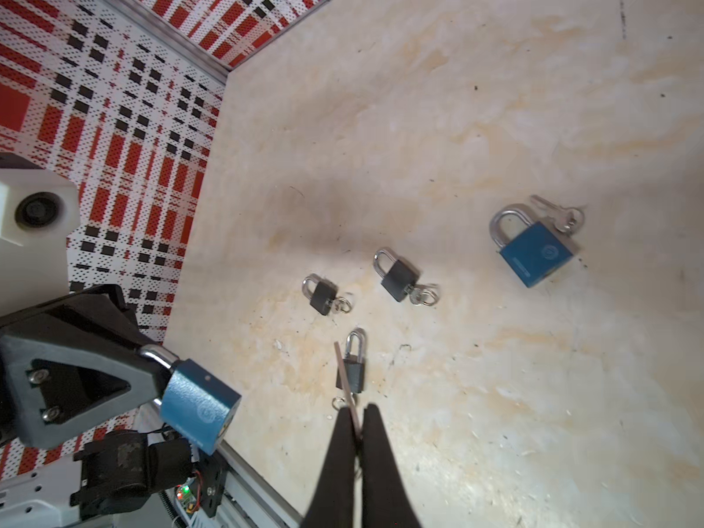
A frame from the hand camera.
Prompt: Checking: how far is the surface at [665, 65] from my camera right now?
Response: The depth is 207 mm.

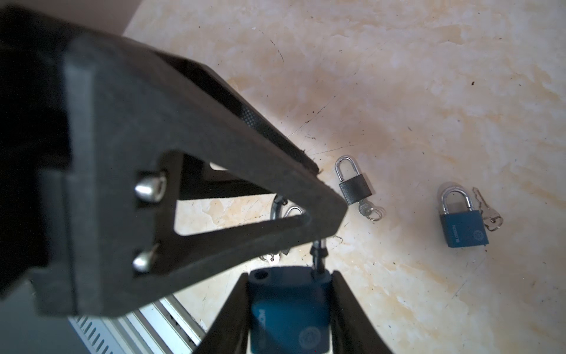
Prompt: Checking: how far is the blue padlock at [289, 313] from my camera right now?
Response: The depth is 79 mm.

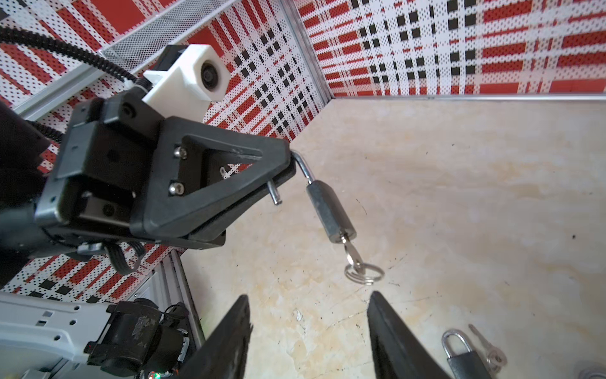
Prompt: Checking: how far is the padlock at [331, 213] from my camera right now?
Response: The depth is 103 mm.

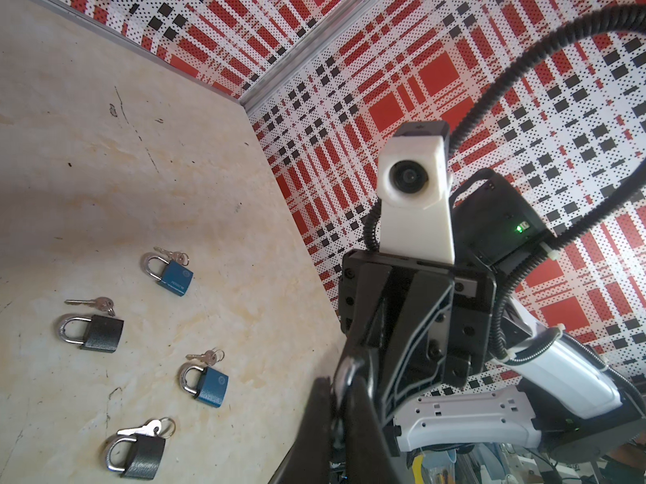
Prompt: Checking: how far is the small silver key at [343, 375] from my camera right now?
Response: The depth is 90 mm.

